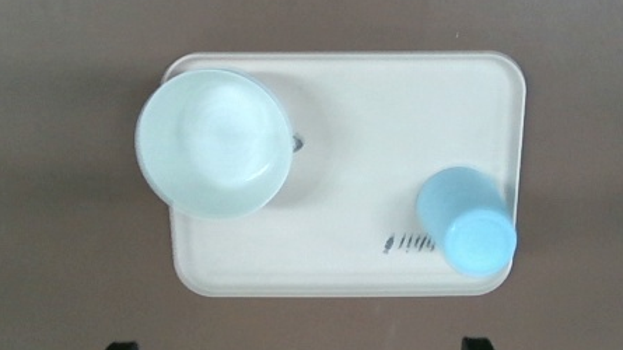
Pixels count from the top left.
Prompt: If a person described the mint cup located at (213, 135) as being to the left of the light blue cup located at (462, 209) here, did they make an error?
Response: no

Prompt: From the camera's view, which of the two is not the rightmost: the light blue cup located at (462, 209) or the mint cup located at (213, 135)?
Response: the mint cup

